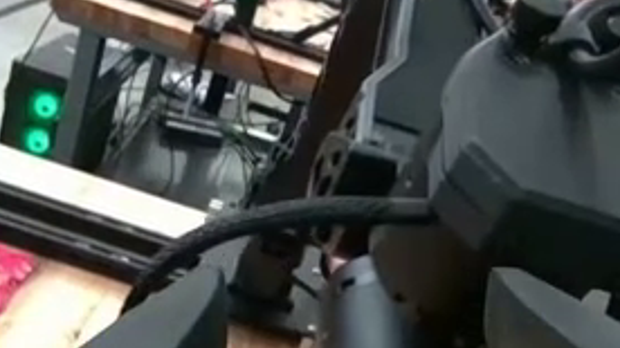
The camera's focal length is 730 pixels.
In this photo, of the surface at 70,19 and the surface at 475,187, the more distant one is the surface at 70,19.
The surface at 232,153 lies at roughly 2.8 metres from the camera.
The nearer to the camera, of the surface at 612,248 and the surface at 452,50, is the surface at 612,248.
